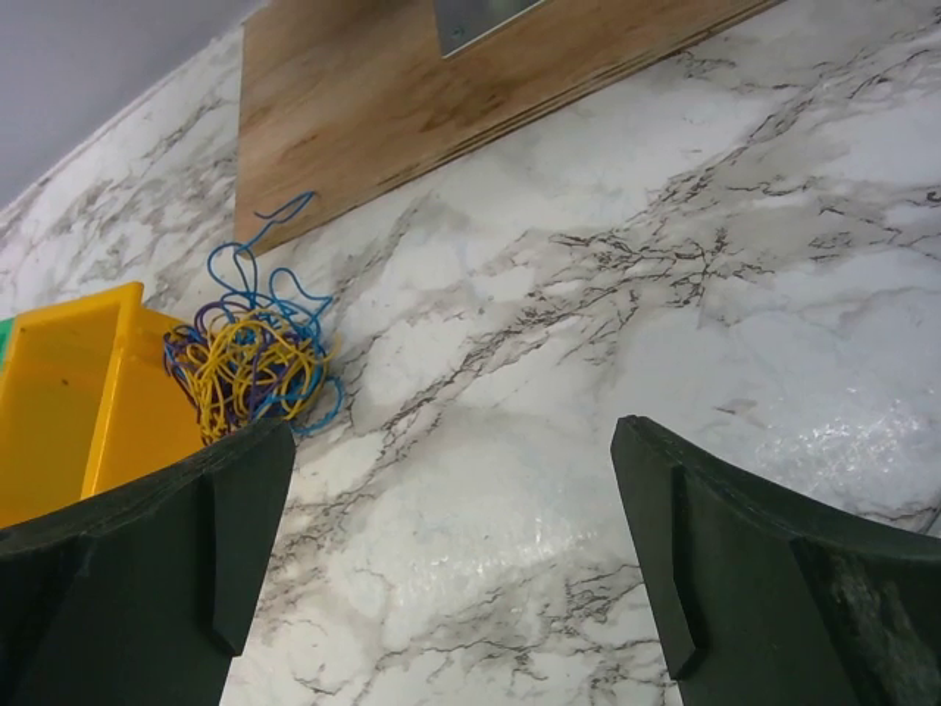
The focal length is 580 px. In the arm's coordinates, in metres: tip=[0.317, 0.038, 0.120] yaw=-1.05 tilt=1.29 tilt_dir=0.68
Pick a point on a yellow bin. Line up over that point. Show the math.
Yellow bin: at (106, 440)
Where the gripper would land: (586, 487)
Gap right in the image ≈ -0.210 m
Gap up in the image ≈ 0.029 m
Image right, in the arm's axes = (cos(yaw), sin(yaw)) = (cos(-1.05), sin(-1.05)) = (0.498, -0.867)
Image up, in the arm's axes = (-sin(yaw), cos(yaw)) = (0.867, 0.498)
Move = gap right × image right + gap up × image up = -0.210 × (0.498, -0.867) + 0.029 × (0.867, 0.498) = (-0.079, 0.197) m
New position = tip + move = (0.317, 0.038) + (-0.079, 0.197) = (0.238, 0.235) m
Length of the move = √((-0.079)² + 0.197²) = 0.212 m
Lined up before moving (within 0.02 m)? 0.212 ≥ 0.02, so no
